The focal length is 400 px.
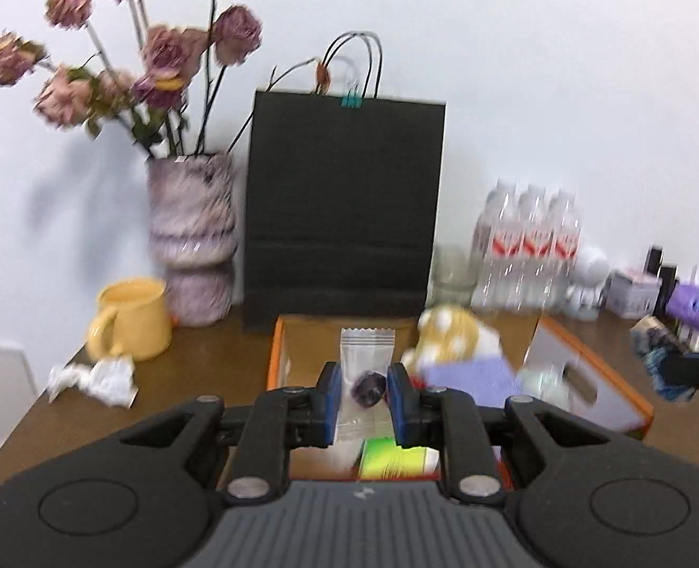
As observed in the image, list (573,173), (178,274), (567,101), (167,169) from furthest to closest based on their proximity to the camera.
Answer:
(573,173) → (567,101) → (178,274) → (167,169)

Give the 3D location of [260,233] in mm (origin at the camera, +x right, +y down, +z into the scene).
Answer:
(-117, -66, 509)

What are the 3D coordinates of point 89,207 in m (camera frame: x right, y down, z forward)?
(-0.465, -0.133, 0.584)

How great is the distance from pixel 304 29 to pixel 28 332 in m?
0.82

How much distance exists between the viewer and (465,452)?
7.1 centimetres

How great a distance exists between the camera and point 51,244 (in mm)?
595

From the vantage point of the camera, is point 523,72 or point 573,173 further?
point 573,173

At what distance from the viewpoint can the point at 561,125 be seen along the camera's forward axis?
0.60 m

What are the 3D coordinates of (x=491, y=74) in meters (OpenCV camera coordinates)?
(0.234, -0.349, 0.562)

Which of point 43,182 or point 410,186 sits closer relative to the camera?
point 410,186

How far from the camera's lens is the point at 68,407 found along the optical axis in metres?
0.34

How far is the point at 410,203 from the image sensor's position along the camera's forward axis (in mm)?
512

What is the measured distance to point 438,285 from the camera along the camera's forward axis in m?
0.63

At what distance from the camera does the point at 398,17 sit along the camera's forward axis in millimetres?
521

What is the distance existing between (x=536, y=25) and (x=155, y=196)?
681 millimetres

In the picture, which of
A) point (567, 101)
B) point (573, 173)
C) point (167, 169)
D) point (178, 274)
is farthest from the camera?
point (573, 173)

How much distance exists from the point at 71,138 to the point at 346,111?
497mm

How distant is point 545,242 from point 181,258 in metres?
0.57

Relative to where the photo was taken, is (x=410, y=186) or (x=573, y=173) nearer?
(x=410, y=186)

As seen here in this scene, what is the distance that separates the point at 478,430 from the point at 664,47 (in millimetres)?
971

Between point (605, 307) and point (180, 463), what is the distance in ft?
2.82

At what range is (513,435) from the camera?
0.279ft

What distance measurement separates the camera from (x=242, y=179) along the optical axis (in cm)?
57.8
